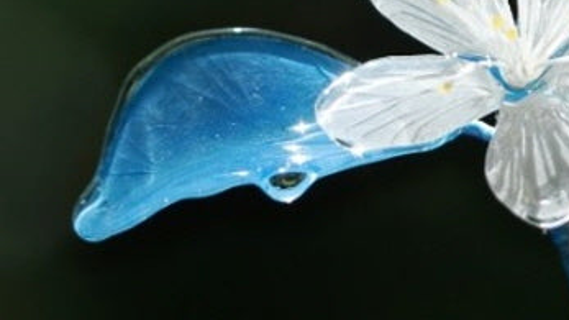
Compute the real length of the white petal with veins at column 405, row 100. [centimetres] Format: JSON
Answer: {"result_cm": 1.4}
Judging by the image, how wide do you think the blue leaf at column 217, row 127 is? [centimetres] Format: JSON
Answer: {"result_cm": 1.2}
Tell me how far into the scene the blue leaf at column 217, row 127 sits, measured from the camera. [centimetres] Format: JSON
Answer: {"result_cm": 21.6}
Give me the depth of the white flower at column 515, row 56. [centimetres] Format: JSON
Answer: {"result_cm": 21.7}
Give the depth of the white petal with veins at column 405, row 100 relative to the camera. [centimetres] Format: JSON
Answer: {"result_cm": 21.2}
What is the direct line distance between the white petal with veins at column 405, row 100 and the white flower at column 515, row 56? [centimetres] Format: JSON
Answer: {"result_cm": 1.0}
